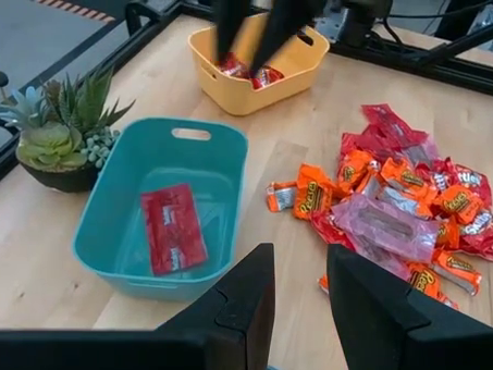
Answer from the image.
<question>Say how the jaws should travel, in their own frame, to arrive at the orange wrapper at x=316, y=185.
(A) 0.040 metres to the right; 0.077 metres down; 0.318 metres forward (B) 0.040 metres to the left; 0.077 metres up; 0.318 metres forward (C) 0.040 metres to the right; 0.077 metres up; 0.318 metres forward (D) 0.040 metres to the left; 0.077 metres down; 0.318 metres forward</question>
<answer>(A)</answer>
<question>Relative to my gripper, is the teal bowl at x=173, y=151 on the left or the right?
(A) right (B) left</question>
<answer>(B)</answer>
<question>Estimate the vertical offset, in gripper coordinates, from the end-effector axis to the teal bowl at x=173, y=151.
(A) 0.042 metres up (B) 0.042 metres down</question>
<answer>(B)</answer>
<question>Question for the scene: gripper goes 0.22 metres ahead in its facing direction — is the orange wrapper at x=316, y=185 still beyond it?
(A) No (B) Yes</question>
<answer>(B)</answer>
